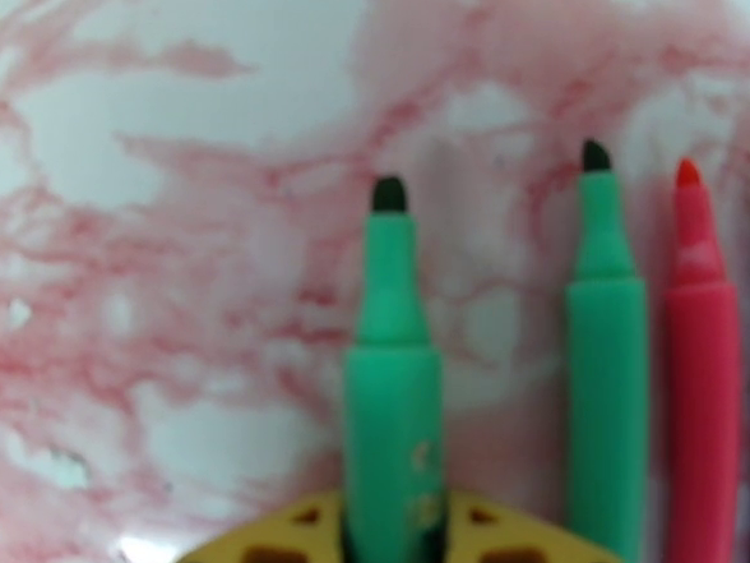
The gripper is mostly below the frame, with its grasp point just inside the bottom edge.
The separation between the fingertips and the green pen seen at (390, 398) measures 3.2cm.
